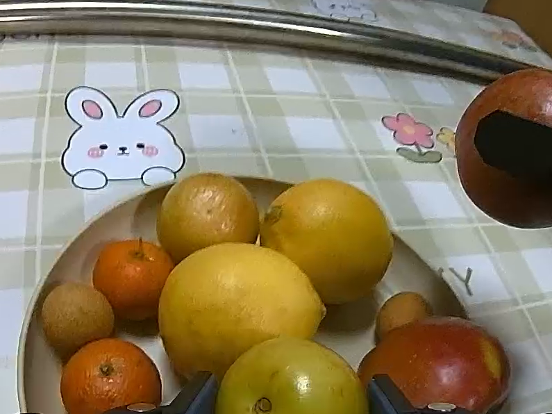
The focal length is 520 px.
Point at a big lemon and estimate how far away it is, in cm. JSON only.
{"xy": [237, 305], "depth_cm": 17.7}
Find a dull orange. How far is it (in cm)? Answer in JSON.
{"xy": [207, 216], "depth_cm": 21.3}
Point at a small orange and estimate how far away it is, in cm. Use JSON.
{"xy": [109, 378], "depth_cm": 16.9}
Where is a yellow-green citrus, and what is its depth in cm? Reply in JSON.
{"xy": [292, 412], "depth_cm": 12.4}
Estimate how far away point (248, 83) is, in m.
0.357
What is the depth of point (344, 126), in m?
0.355
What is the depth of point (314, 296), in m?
0.200
